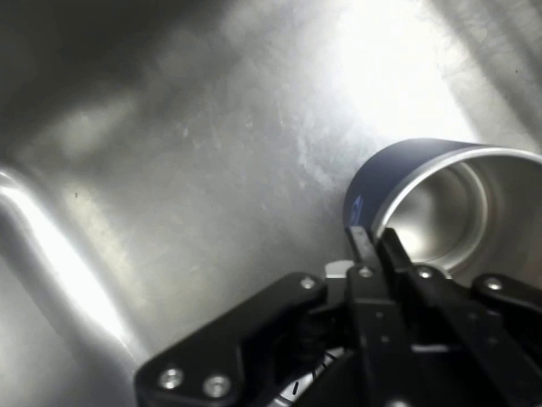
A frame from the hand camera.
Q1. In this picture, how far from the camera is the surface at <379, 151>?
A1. 9.9 inches

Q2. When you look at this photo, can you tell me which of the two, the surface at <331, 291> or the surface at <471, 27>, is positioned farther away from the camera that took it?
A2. The surface at <471, 27>

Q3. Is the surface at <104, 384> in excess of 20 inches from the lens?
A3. No

